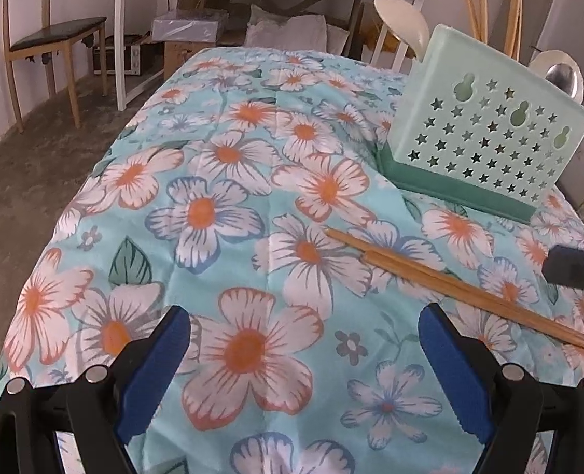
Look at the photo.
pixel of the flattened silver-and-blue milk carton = Not in this picture.
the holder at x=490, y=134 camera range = 21.8 centimeters.
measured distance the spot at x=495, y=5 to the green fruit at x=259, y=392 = Not visible.
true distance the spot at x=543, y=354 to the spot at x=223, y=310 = 20.9 centimeters.
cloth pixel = x=221, y=217
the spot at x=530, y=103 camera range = 18.9 centimeters.
